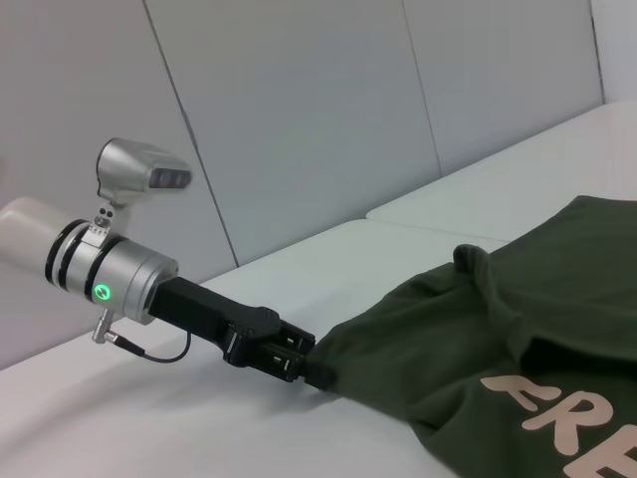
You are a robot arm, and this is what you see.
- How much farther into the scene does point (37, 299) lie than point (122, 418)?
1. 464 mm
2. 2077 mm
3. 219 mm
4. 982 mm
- 3. 219 mm
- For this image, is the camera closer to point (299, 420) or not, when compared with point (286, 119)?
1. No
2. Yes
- 2. Yes
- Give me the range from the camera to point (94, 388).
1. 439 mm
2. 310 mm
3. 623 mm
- 3. 623 mm
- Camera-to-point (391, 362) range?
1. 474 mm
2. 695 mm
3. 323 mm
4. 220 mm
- 1. 474 mm
